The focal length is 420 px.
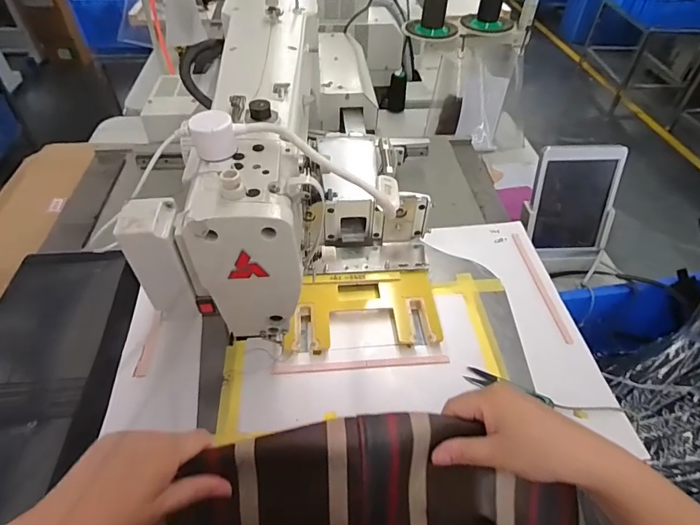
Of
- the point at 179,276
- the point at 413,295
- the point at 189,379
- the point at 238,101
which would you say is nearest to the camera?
the point at 179,276

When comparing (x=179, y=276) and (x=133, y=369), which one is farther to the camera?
(x=133, y=369)

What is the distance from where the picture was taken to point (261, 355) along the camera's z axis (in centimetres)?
55.0

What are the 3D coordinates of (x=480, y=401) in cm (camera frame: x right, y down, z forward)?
(10.5, 11.2, 34.1)

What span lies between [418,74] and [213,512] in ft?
4.47

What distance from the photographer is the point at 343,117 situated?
2.892 feet

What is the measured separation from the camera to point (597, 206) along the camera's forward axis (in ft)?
2.48

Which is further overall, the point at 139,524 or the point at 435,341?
the point at 435,341

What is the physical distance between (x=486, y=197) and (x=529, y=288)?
0.23m

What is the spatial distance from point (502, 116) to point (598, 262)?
494 millimetres

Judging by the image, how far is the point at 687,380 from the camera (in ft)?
2.19

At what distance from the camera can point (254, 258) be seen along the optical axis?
1.254 feet

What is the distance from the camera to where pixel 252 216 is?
0.36 metres

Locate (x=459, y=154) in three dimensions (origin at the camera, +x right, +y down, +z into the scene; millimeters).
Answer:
(235, -231, 907)

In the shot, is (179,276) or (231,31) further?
(231,31)

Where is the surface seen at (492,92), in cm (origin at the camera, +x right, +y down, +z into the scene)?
(35.5, -42.5, 105.9)

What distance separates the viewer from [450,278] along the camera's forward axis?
0.64 metres

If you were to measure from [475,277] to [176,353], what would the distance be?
1.423 ft

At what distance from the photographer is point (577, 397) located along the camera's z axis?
1.676 feet

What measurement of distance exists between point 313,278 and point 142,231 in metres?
0.28

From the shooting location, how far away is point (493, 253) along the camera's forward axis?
681 mm

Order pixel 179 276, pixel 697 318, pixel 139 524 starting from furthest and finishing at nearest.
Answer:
pixel 697 318 → pixel 179 276 → pixel 139 524

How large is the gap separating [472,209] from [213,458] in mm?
604
